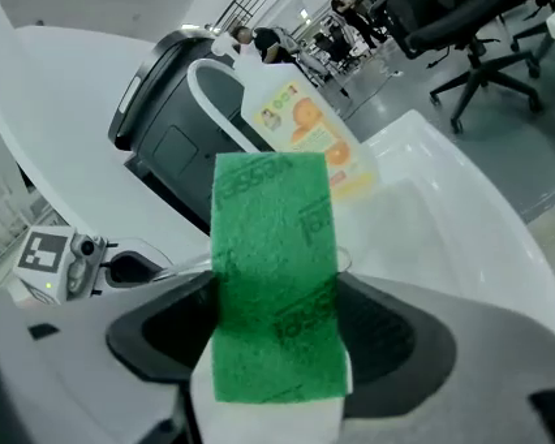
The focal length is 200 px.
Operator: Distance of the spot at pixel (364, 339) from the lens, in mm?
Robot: approximately 77 millimeters
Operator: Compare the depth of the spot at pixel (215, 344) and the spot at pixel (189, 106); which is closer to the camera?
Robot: the spot at pixel (215, 344)
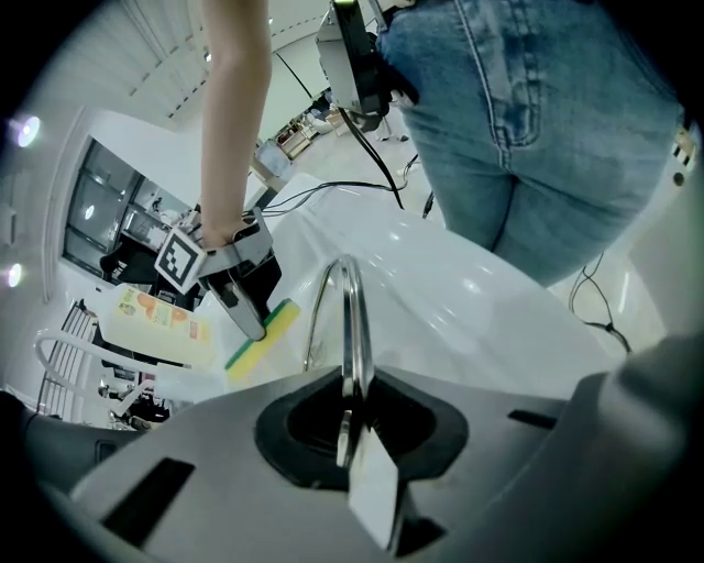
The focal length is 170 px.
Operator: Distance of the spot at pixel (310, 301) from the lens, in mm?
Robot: approximately 369 millimeters
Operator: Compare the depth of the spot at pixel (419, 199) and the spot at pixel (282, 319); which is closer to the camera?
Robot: the spot at pixel (282, 319)
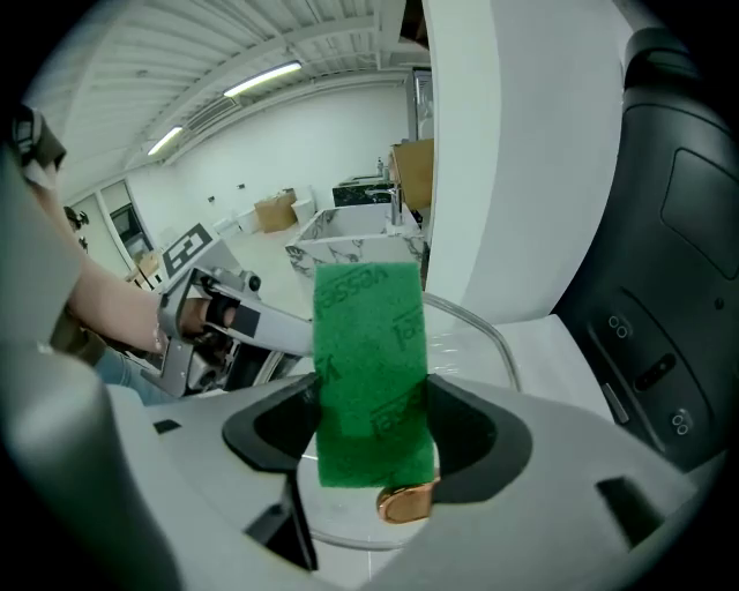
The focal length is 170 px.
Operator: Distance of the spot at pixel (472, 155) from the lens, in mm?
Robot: approximately 173 millimeters
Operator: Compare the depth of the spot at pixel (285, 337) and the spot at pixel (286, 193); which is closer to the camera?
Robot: the spot at pixel (285, 337)
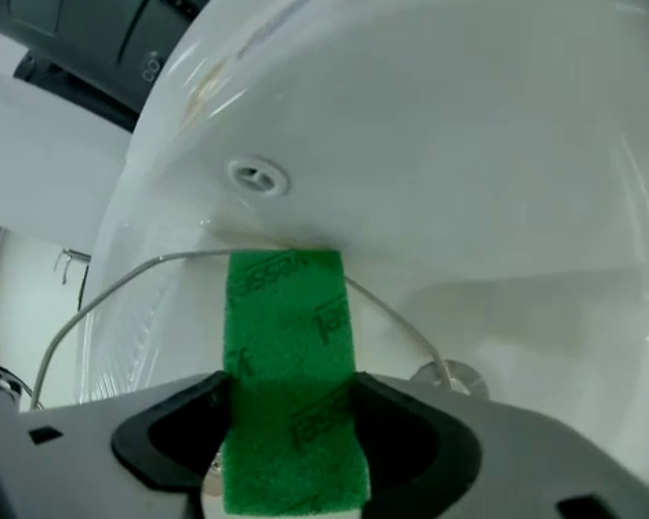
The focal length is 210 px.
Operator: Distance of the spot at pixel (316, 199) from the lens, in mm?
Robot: approximately 87 millimeters
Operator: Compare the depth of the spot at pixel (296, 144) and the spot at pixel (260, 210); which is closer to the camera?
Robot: the spot at pixel (296, 144)
